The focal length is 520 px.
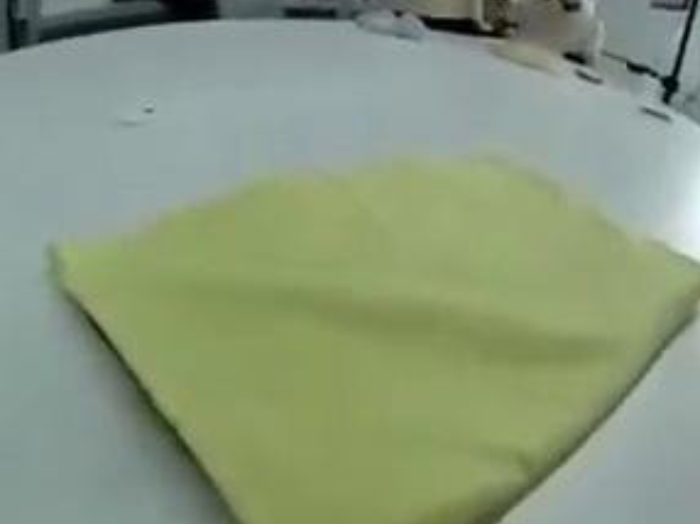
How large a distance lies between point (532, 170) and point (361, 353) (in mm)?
310

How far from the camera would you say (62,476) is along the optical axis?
0.450 feet

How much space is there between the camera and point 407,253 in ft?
0.877

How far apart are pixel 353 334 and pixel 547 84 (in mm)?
976

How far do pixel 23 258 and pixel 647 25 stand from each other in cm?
549.4

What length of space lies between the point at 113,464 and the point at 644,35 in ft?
18.080

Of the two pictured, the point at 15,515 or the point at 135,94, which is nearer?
the point at 15,515

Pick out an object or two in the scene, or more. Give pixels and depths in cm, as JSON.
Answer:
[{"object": "pale yellow cloth", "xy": [375, 341], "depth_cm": 20.2}]

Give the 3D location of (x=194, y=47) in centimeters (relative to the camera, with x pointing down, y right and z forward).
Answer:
(-33.5, -22.4, 72.0)

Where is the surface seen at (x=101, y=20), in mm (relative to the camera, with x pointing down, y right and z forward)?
(-1023, -942, 1757)

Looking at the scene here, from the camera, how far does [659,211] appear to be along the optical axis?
0.463m

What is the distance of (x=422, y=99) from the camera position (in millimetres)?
593

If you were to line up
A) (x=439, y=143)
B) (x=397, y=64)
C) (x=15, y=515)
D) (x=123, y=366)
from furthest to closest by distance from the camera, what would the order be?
(x=397, y=64) > (x=439, y=143) > (x=123, y=366) > (x=15, y=515)

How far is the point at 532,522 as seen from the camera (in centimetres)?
15.1

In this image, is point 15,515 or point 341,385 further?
point 341,385

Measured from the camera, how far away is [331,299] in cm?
21.9

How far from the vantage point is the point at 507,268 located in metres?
0.273

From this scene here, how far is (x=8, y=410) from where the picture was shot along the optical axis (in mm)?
154
